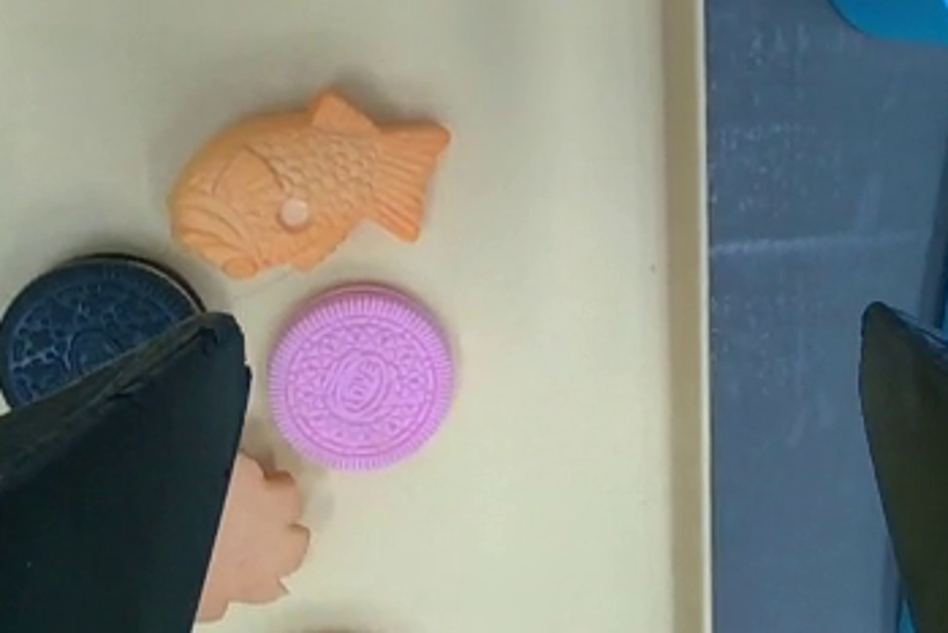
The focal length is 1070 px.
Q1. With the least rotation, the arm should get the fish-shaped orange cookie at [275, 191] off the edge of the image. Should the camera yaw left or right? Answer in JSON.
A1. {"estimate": "right"}

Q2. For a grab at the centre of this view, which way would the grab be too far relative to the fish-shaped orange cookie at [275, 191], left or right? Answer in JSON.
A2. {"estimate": "right"}

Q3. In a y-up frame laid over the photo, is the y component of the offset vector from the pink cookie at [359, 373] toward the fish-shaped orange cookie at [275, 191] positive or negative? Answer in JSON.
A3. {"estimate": "positive"}

